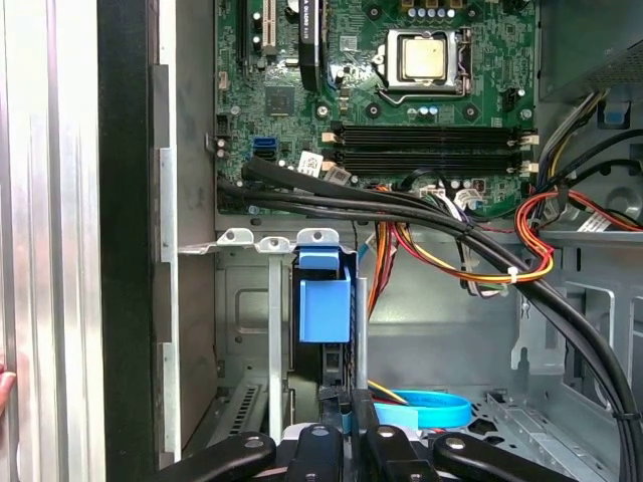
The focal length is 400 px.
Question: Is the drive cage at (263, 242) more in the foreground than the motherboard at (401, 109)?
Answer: Yes

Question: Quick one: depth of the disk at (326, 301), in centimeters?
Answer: 16.5

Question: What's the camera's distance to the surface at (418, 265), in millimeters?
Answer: 327

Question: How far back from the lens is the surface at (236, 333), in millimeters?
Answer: 322

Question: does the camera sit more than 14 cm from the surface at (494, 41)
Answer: Yes

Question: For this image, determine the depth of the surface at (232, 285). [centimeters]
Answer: 32.1

